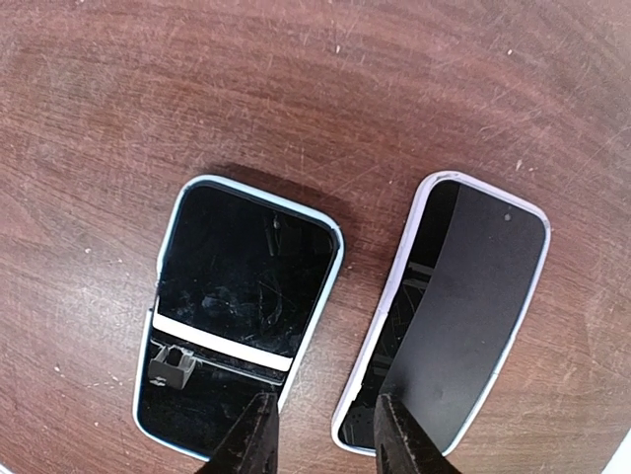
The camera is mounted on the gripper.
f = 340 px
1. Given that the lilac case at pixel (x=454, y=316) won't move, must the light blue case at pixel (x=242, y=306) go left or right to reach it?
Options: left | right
right
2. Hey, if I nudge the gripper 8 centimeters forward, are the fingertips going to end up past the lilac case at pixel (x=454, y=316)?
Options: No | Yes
Yes
